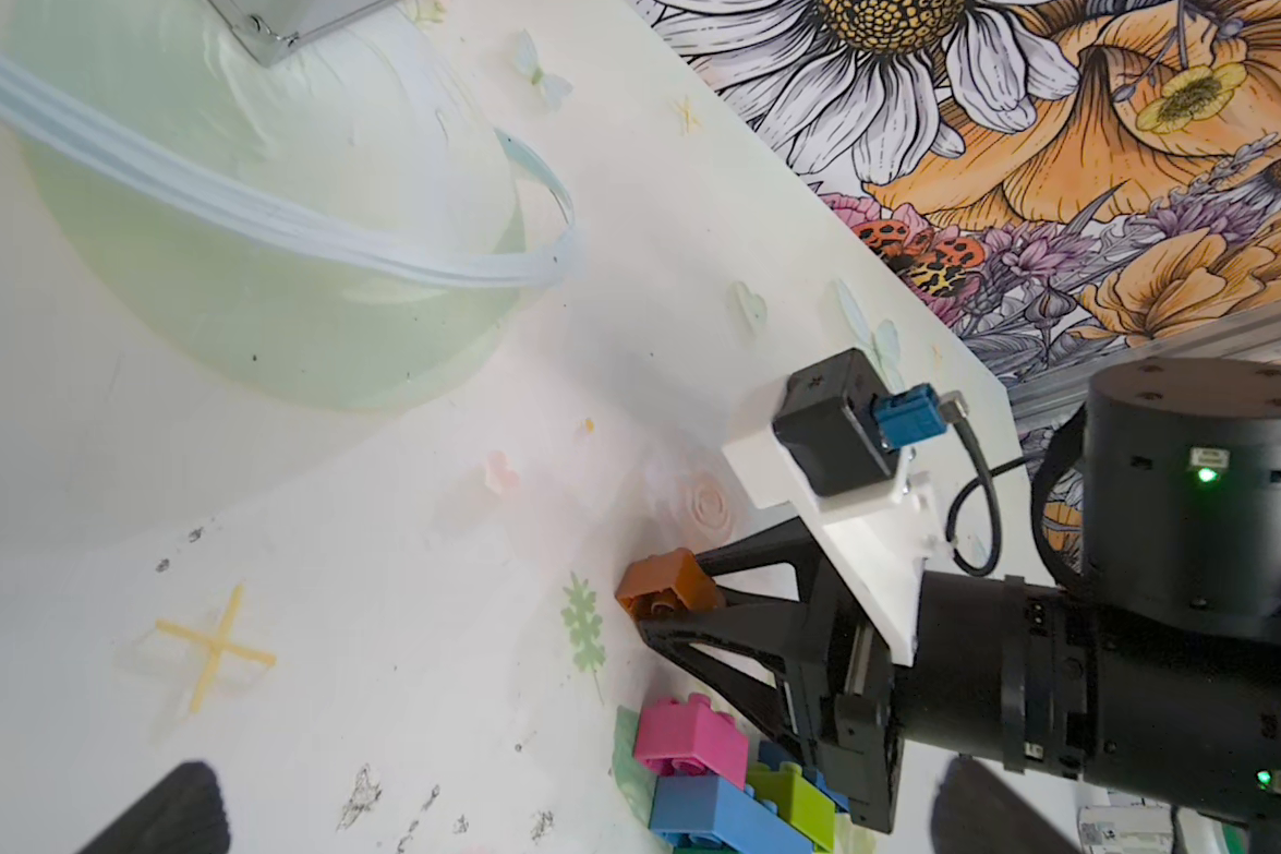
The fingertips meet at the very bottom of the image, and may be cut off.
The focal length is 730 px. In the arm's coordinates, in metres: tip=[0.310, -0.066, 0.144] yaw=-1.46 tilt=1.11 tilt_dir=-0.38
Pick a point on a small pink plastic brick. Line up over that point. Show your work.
Small pink plastic brick: at (691, 741)
Spot straight below the gripper: (211, 785)
Offset right in the picture ≈ 0.162 m
Offset up in the picture ≈ 0.011 m
Picture right, in the arm's axes = (cos(yaw), sin(yaw)) = (cos(-1.46), sin(-1.46)) = (0.111, -0.994)
Picture up, in the arm's axes = (-sin(yaw), cos(yaw)) = (0.994, 0.111)
Move = offset right × picture right + offset up × picture up = 0.162 × (0.111, -0.994) + 0.011 × (0.994, 0.111) = (0.029, -0.160) m
Target = tip + move = (0.310, -0.066) + (0.029, -0.160) = (0.339, -0.226) m
Distance to move = √(0.029² + (-0.160)²) = 0.163 m
Already lined up (within 0.02 m)? 0.163 ≥ 0.02, so no
